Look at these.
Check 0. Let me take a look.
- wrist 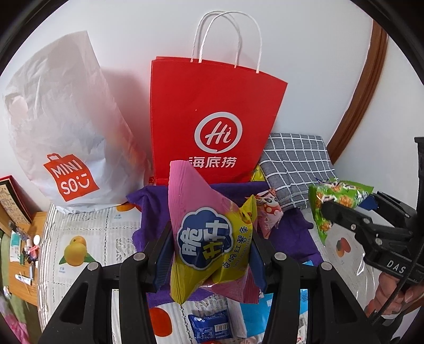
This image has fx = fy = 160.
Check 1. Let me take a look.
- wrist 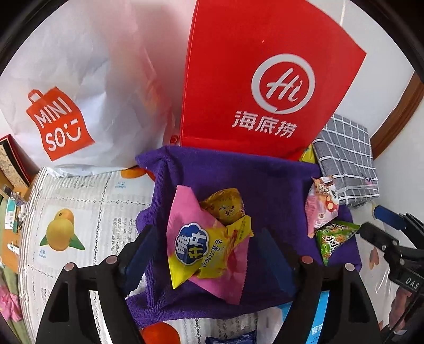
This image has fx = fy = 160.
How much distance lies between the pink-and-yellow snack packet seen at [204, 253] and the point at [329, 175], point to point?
The straight-line distance between the pink-and-yellow snack packet seen at [204, 253] and the point at [329, 175] is 25.6cm.
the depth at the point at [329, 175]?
From where the picture was taken, the point at [329, 175] is about 23.4cm away.
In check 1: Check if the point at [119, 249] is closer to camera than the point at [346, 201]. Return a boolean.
True
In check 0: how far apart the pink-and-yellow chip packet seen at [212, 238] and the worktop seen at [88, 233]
The 3D distance between the pink-and-yellow chip packet seen at [212, 238] and the worktop seen at [88, 233] comes to 29.6cm.
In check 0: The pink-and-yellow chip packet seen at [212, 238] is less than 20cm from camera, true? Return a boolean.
True
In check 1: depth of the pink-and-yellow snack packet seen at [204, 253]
Relative to the camera, the pink-and-yellow snack packet seen at [204, 253] sits at a depth of 12.5cm.
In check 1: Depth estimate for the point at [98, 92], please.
The point at [98, 92] appears at a camera distance of 10.3cm.
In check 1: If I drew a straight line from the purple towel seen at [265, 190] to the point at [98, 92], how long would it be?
The straight-line distance between the purple towel seen at [265, 190] and the point at [98, 92] is 25.1cm.
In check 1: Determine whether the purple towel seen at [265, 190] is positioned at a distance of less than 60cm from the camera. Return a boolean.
True
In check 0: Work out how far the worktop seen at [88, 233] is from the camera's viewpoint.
The distance between the lens and the worktop seen at [88, 233] is 24.4cm.
